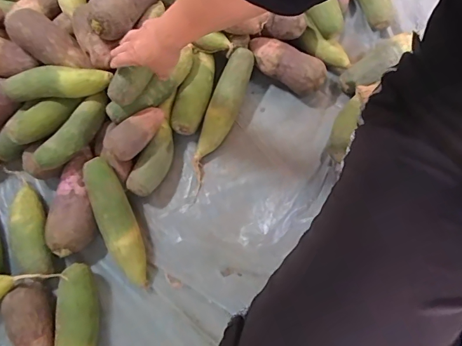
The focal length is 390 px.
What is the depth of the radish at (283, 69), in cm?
75.5
